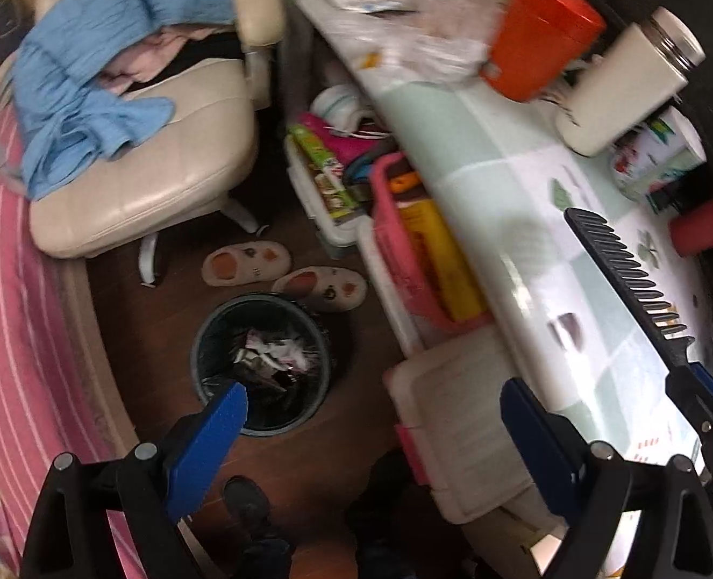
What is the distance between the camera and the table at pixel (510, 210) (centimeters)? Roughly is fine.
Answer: 24cm
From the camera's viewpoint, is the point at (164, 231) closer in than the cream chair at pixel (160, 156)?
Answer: no
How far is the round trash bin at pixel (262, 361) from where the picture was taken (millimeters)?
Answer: 764mm
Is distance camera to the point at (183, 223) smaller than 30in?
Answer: no
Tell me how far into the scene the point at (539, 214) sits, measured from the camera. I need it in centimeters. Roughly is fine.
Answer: 25cm
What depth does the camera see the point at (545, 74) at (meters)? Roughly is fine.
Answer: 0.23m
